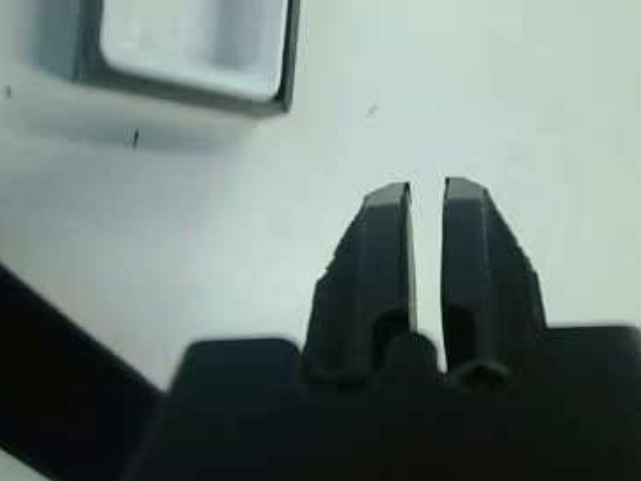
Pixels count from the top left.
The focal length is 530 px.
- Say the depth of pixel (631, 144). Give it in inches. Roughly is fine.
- 10 inches
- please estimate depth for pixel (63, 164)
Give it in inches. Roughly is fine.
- 6 inches
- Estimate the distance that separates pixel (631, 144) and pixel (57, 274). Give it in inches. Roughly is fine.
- 10 inches
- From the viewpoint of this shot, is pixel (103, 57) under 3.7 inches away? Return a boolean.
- false
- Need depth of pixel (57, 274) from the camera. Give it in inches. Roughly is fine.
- 6 inches
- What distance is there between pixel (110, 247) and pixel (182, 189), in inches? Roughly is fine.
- 1 inch
